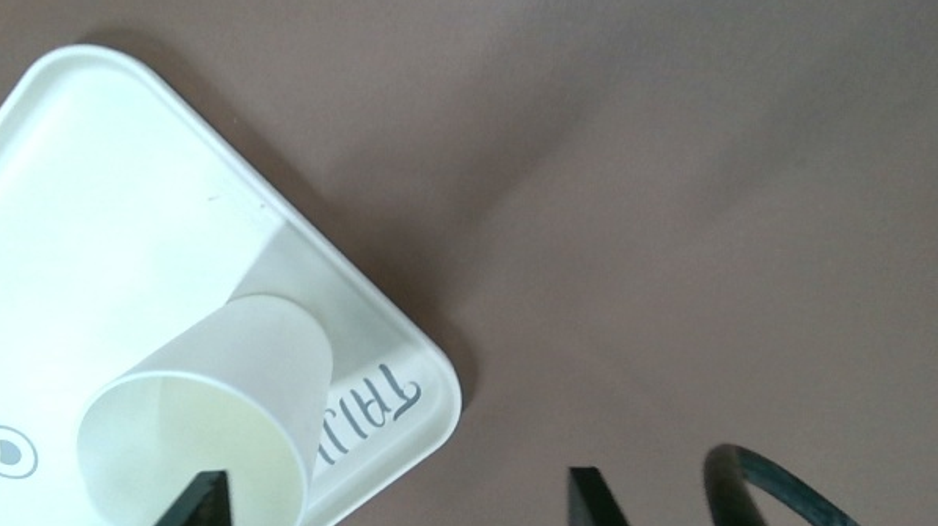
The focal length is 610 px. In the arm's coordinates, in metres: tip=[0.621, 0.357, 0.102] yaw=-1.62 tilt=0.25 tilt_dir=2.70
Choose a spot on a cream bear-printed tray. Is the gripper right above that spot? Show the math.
Cream bear-printed tray: pixel (98, 222)
Going straight down, the gripper lands at: (433, 318)
Error right in the picture ≈ -0.138 m
Error up in the picture ≈ 0.042 m
Picture right, in the arm's axes = (cos(yaw), sin(yaw)) = (cos(-1.62), sin(-1.62)) = (-0.049, -0.999)
Picture up, in the arm's axes = (-sin(yaw), cos(yaw)) = (0.999, -0.049)
Move = error right × picture right + error up × picture up = -0.138 × (-0.049, -0.999) + 0.042 × (0.999, -0.049) = (0.049, 0.136) m
Goal = tip + move = (0.621, 0.357) + (0.049, 0.136) = (0.670, 0.493) m
Length of the move = √(0.049² + 0.136²) = 0.145 m
Lined up (within 0.02 m)? 0.145 ≥ 0.02, so no
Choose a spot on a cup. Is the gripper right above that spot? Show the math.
Cup: pixel (161, 437)
Going straight down, the gripper lands at: (433, 318)
Error right in the picture ≈ -0.093 m
Error up in the picture ≈ -0.022 m
Picture right, in the arm's axes = (cos(yaw), sin(yaw)) = (cos(-1.62), sin(-1.62)) = (-0.049, -0.999)
Picture up, in the arm's axes = (-sin(yaw), cos(yaw)) = (0.999, -0.049)
Move = error right × picture right + error up × picture up = -0.093 × (-0.049, -0.999) + (-0.022) × (0.999, -0.049) = (-0.017, 0.094) m
Goal = tip + move = (0.621, 0.357) + (-0.017, 0.094) = (0.604, 0.451) m
Length of the move = √((-0.017)² + 0.094²) = 0.096 m
Lined up (within 0.02 m)? 0.096 ≥ 0.02, so no
